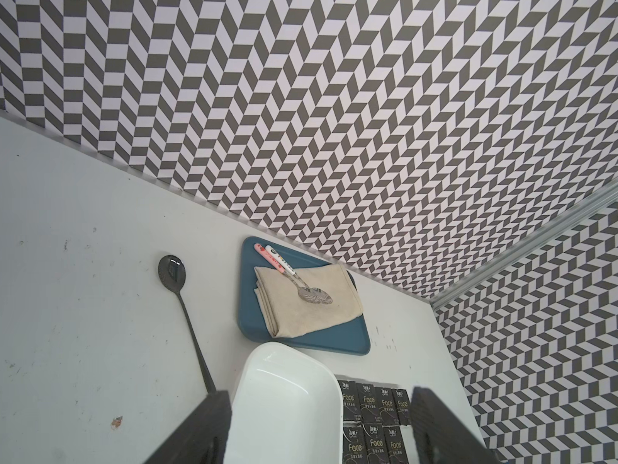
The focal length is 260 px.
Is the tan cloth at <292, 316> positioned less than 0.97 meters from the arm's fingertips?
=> Yes.
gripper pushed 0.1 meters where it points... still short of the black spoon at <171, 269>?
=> Yes.
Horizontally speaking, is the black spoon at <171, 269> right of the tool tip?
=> No.
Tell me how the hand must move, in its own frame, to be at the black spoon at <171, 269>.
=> Left by 0.212 meters, down by 0.137 meters, forward by 0.293 meters.
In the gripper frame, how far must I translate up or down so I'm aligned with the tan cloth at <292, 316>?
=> Down by 0.250 meters.
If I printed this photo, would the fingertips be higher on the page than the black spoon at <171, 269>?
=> No.
